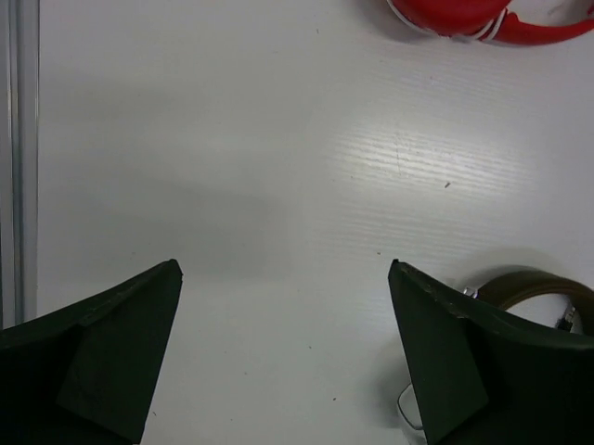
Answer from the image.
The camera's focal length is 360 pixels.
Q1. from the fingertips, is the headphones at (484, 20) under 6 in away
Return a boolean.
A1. False

